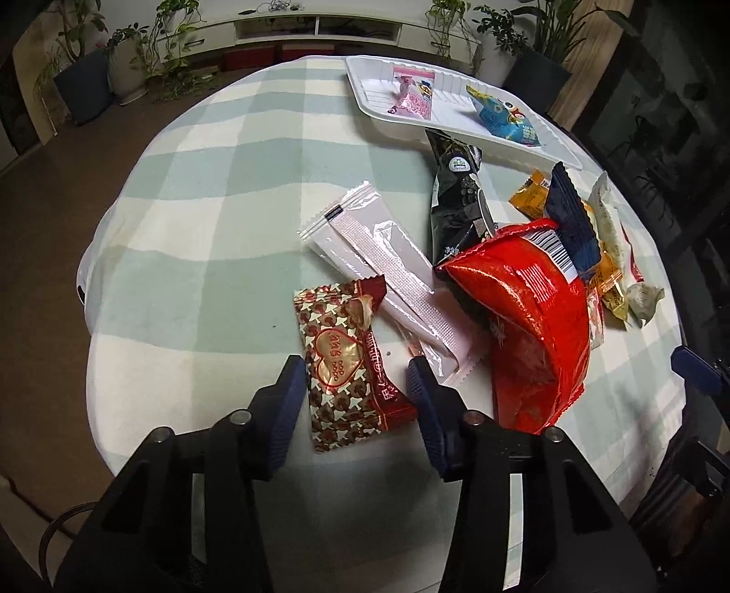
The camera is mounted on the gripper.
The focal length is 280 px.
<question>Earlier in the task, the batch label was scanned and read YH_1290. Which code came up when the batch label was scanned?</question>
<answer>YH_1290</answer>
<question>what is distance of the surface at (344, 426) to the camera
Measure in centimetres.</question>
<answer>10.4 cm from the camera.</answer>
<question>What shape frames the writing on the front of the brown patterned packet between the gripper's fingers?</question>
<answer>A heart</answer>
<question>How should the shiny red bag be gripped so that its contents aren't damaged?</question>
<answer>Gently, without crushing it</answer>
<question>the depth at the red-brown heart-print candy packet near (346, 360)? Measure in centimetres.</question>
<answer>11.3 cm or so.</answer>
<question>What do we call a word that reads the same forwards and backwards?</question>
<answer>A word that reads the same in both directions is called a palindrome.</answer>
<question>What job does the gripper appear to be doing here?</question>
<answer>Sorting packaged snacks into a tray</answer>
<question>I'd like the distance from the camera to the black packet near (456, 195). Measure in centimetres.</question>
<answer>It's about 15.6 cm away.</answer>
